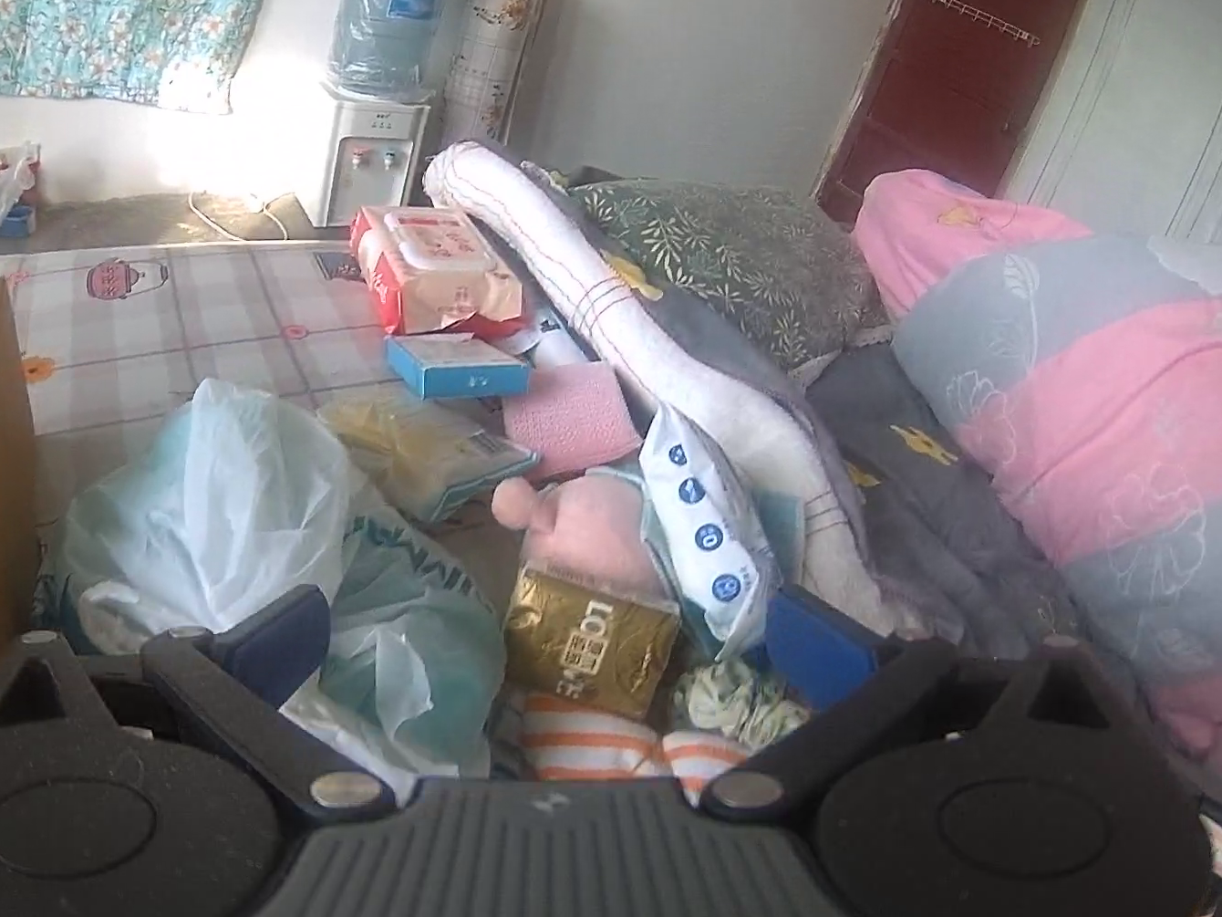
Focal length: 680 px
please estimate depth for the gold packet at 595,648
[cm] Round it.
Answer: 29 cm
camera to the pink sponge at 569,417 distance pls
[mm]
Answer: 451 mm
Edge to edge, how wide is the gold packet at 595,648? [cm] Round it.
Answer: 7 cm
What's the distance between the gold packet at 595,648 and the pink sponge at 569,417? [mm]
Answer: 195 mm
